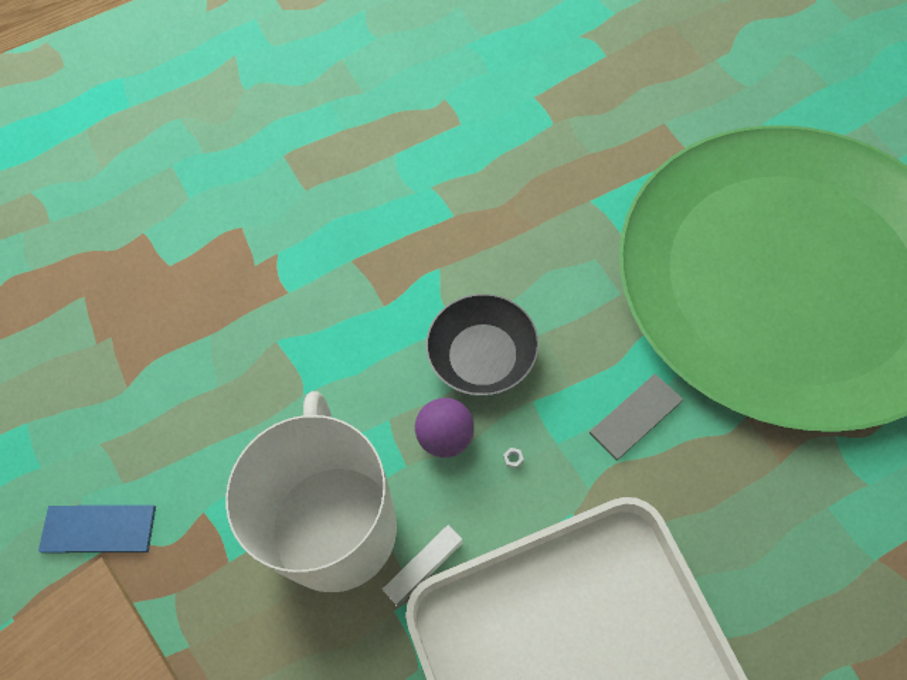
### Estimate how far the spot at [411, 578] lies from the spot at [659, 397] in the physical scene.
Roughly 0.223 m

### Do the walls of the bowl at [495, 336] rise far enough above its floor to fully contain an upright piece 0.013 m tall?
Yep

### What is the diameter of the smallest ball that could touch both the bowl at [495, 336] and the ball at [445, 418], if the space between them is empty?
Roughly 0.008 m

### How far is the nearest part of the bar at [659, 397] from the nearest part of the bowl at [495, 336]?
Roughly 0.062 m

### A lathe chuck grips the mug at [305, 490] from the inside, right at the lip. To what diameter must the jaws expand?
Roughly 0.095 m

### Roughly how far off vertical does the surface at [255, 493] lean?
Roughly 3 degrees

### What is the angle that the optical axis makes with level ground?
Roughly 64 degrees

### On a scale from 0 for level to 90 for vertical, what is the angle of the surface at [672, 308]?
Roughly 15 degrees

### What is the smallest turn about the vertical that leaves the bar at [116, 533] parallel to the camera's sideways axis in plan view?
Roughly 0 degrees

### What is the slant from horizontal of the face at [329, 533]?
Roughly 0 degrees

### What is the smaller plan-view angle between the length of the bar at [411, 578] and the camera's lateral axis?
Roughly 44 degrees

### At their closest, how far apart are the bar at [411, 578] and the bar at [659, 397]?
Roughly 0.122 m

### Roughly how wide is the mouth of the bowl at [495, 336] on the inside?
Roughly 0.081 m

